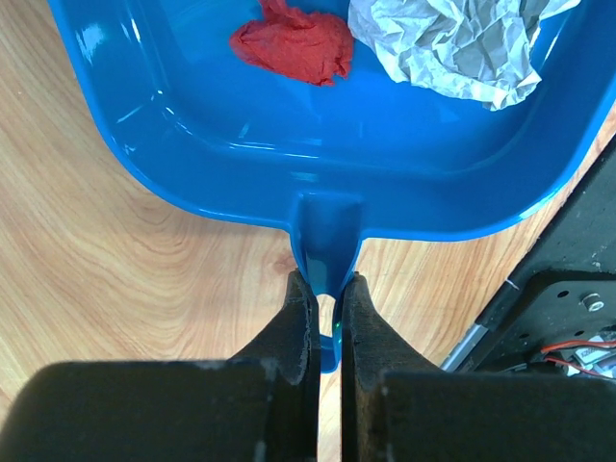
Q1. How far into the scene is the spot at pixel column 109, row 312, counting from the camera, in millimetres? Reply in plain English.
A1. That's 185 mm.

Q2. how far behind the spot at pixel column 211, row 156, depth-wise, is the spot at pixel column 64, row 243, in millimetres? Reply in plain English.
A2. by 27 mm

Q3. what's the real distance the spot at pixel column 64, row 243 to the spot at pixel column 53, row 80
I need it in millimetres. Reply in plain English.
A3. I'd say 63 mm.

